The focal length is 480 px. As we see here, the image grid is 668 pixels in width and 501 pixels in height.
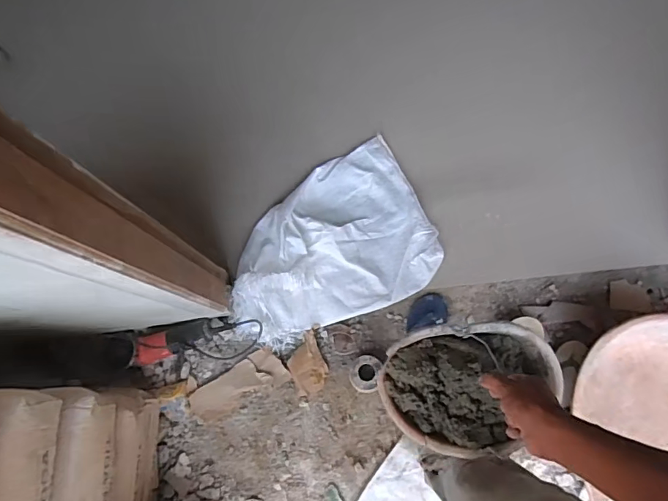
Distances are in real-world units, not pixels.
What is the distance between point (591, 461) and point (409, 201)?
0.854 metres

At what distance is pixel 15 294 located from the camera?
0.721 metres

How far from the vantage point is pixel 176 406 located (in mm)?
1176

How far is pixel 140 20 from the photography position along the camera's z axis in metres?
1.592

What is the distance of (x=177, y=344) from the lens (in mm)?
1165

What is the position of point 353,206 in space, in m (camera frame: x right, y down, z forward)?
(0.052, -0.117, 1.284)

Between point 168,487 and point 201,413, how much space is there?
7.64 inches

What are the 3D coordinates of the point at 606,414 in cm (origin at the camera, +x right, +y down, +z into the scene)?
(66.4, 39.8, 116.0)

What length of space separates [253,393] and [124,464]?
0.341 metres

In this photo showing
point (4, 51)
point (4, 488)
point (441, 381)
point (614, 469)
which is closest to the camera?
point (614, 469)

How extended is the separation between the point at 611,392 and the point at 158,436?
111.1 cm

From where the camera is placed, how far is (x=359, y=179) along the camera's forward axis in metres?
1.279

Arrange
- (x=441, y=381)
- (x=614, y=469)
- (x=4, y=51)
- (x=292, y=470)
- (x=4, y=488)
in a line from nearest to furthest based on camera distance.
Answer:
1. (x=614, y=469)
2. (x=4, y=488)
3. (x=441, y=381)
4. (x=292, y=470)
5. (x=4, y=51)

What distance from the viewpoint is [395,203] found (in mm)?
1259

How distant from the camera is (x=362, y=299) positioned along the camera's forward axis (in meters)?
1.230

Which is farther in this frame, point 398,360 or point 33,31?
point 33,31

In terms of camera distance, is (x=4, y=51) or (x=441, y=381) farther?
(x=4, y=51)

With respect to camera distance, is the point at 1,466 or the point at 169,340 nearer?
the point at 1,466

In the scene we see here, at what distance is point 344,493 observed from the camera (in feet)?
3.744

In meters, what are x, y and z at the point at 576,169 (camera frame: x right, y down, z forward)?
(1.009, -0.336, 1.981)

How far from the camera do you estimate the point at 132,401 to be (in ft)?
3.380

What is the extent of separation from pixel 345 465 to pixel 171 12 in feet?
5.153

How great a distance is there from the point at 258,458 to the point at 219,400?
0.567ft
